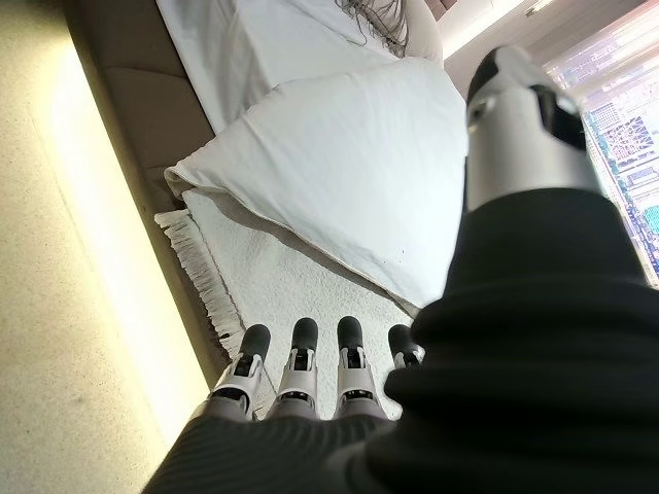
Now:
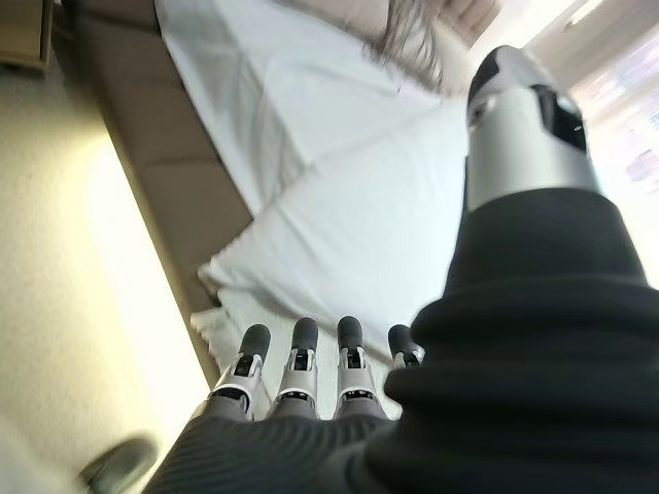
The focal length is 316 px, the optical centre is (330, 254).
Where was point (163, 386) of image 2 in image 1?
[121, 284]
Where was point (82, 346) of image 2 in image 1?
[40, 238]
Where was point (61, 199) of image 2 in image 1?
[15, 93]
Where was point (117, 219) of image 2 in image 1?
[74, 123]
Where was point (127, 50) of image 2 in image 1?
out of view
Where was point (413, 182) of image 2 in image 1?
[367, 119]
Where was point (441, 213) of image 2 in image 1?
[387, 149]
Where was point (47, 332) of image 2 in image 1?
[4, 220]
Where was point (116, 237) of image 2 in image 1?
[73, 141]
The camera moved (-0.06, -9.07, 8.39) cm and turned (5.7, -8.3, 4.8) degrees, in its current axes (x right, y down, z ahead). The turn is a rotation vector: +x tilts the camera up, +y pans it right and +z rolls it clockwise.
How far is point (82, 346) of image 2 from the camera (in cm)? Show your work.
Match in image 1: (40, 238)
Lens distortion: small
With the camera's turn undone = (40, 238) rotated by (-5.7, 8.3, -4.8) degrees = (115, 289)
Disparity in y = 289 - 346 = -57 px
Pixels from centre = 289 - 254 = 35 px
Depth = (focal length × move down - pixels from centre × move ahead) / disparity = (316 × (-9.07) - 35 × 8.39) / (-57) = (-2866.12 - 293.65) / (-57) = -3159.77 / (-57) = 55.4 cm
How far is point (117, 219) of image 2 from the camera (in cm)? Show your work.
Match in image 1: (74, 123)
Lens distortion: small
With the camera's turn undone = (74, 123) rotated by (-5.7, 8.3, -4.8) degrees = (141, 186)
Disparity in y = 186 - 219 = -33 px
Pixels from centre = 186 - 254 = -68 px
Depth = (focal length × move down - pixels from centre × move ahead) / disparity = (316 × (-9.07) - (-68) × 8.39) / (-33) = (-2866.12 - (-570.52)) / (-33) = -2295.6 / (-33) = 69.6 cm
